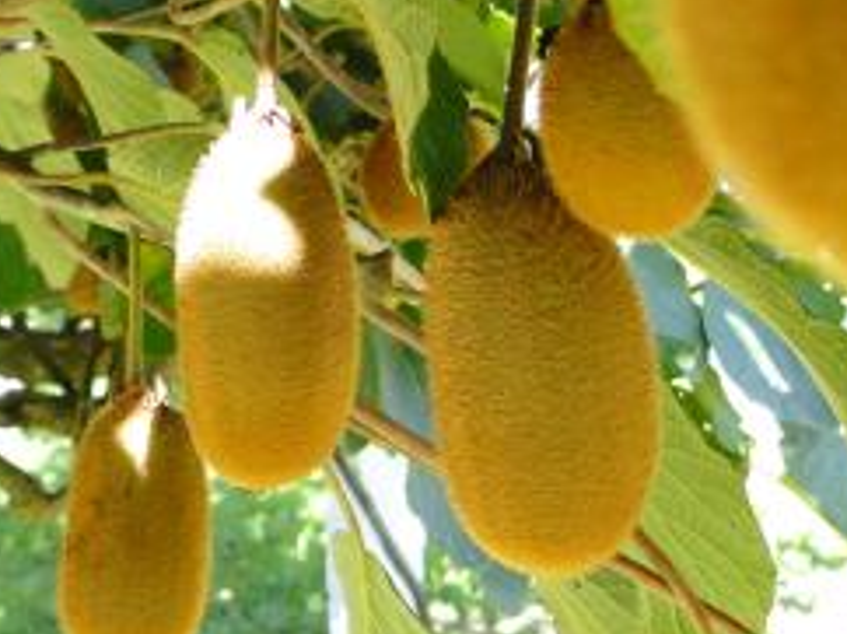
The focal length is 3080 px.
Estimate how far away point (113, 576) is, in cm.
69.1
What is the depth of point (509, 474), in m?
0.498
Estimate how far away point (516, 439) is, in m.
0.499
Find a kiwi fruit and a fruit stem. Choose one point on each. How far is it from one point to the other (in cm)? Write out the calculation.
Kiwi fruit: at (537, 373), depth ≈ 49.8 cm
Fruit stem: at (523, 26), depth ≈ 53.9 cm
Gap across the image ≈ 5.8 cm
Depth gap = 53.9 − 49.8 = 4.1 cm
Straight-line distance = √(gap across the image² + depth gap²) = √(5.8² + 4.1²) = 7.1 cm
